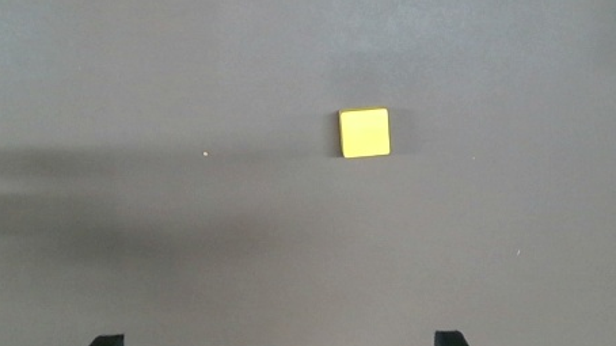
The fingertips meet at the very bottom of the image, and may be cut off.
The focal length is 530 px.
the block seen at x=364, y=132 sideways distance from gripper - right 6.7cm
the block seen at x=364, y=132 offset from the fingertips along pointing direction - 40.6cm
